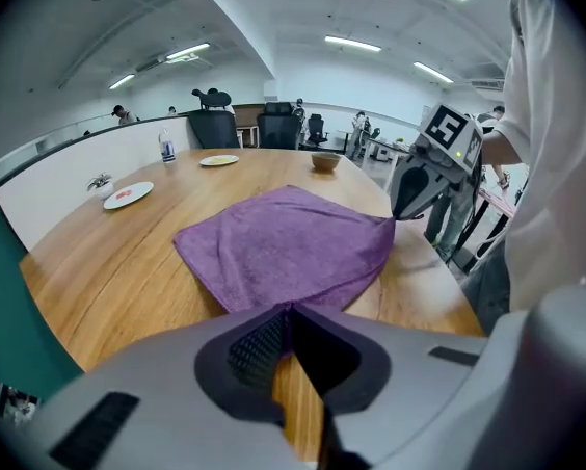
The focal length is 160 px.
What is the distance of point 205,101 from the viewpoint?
0.79 meters

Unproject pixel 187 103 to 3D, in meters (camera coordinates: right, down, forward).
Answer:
(-3.200, -3.999, 3.278)

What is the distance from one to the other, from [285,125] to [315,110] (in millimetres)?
3155

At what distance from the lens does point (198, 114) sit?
2.654 feet

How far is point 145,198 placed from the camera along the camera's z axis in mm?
305

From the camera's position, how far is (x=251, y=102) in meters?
3.64

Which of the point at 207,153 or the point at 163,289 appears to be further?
the point at 207,153

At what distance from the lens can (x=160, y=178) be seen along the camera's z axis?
41.2 centimetres

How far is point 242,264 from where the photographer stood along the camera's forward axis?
18.8 cm

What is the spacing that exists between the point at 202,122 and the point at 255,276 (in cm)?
123.0

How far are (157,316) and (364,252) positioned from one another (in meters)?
0.27

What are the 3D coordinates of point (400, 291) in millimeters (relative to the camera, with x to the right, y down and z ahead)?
(138, 74, 174)

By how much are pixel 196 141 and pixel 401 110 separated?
5520mm

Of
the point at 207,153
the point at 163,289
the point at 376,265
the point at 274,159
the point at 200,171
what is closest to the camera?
the point at 163,289

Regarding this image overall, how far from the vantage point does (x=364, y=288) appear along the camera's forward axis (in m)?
0.18

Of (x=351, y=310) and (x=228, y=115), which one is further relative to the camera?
(x=228, y=115)

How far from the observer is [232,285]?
16.4cm

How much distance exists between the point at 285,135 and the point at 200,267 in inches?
77.68

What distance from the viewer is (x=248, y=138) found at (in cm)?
400.0

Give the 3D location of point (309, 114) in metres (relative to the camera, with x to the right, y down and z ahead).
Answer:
(0.491, -3.456, 3.805)

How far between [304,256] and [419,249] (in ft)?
0.70

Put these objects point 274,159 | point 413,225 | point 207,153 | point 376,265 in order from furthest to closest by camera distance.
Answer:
point 207,153 → point 274,159 → point 413,225 → point 376,265

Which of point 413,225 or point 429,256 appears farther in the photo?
point 413,225
